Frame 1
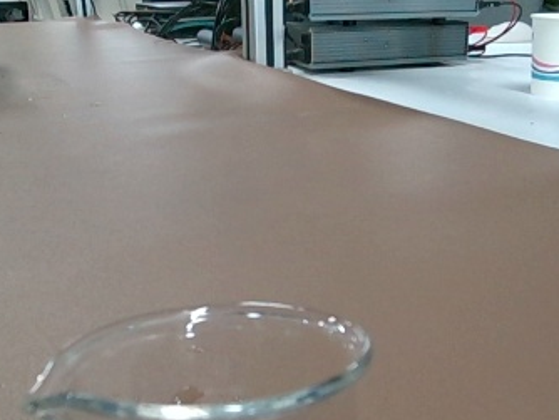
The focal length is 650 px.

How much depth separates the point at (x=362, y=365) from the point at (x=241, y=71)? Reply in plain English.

The extra depth of the point at (x=241, y=71) over the point at (x=362, y=365) is 668 mm.

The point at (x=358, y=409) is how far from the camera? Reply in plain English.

The camera depth at the point at (x=358, y=409) is 194 mm.

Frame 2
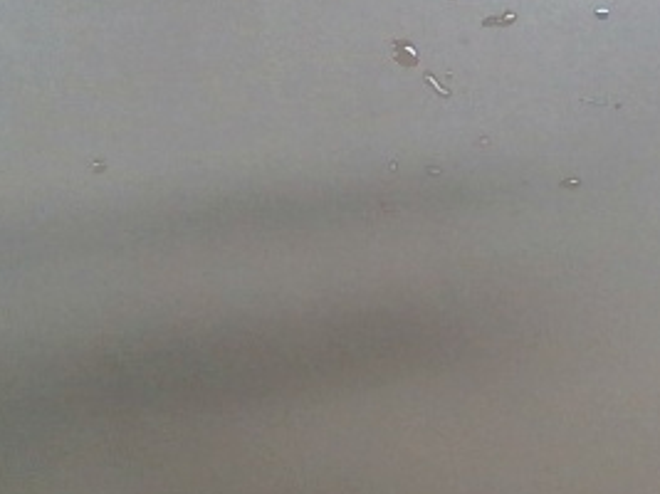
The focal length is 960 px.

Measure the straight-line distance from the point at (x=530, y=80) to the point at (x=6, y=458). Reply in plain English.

In the real scene, the point at (x=530, y=80) and the point at (x=6, y=458) are separated by 452 mm, point to point.

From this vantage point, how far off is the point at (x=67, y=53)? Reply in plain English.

The camera sees the point at (x=67, y=53) at a depth of 653 mm.

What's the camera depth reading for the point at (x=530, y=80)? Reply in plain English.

Along the camera's viewing axis, the point at (x=530, y=80) is 604 mm out.

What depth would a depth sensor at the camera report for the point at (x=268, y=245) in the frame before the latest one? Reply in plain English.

The point at (x=268, y=245) in the frame before the latest one is at a depth of 311 mm.

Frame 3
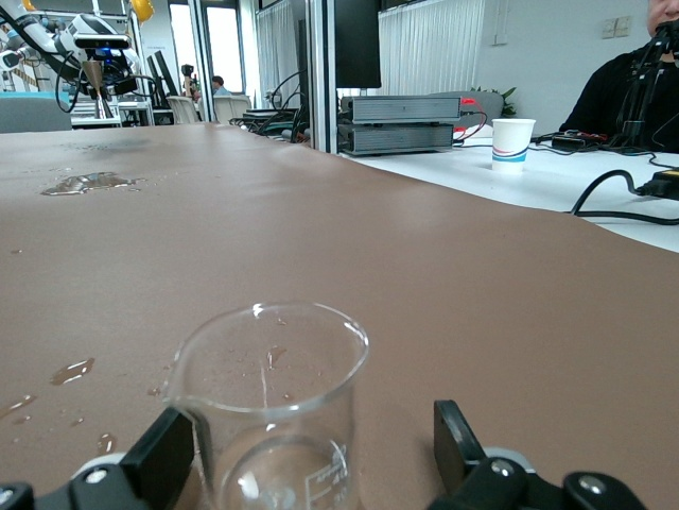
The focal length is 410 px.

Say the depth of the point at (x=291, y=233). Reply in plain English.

The picture puts the point at (x=291, y=233) at a depth of 385 mm.

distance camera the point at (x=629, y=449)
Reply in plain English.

The camera depth at the point at (x=629, y=449) is 149 mm.

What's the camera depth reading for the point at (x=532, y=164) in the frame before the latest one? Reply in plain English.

The camera depth at the point at (x=532, y=164) in the frame before the latest one is 616 mm.

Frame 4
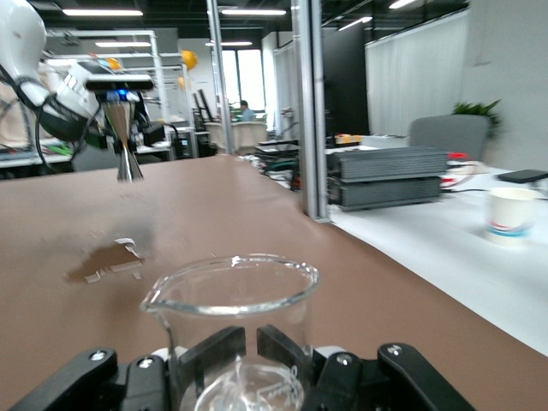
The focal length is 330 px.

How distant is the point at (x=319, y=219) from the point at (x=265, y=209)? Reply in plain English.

The Euclidean distance from the point at (x=265, y=209) to the point at (x=319, y=219) measures 162 mm.

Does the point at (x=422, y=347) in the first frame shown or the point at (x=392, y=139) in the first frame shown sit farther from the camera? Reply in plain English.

Comparing the point at (x=422, y=347) in the first frame shown with the point at (x=392, y=139) in the first frame shown, the object at greater depth is the point at (x=392, y=139) in the first frame shown.

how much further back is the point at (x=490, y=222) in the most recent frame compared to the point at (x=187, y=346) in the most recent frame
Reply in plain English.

How much farther the point at (x=490, y=222) in the most recent frame is than the point at (x=187, y=346) in the most recent frame from the camera: 449 mm.

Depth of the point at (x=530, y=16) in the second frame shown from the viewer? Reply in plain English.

The picture puts the point at (x=530, y=16) in the second frame shown at a depth of 595 mm.

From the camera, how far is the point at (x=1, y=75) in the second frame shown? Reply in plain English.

As far as I can tell, the point at (x=1, y=75) in the second frame shown is 665 mm from the camera.

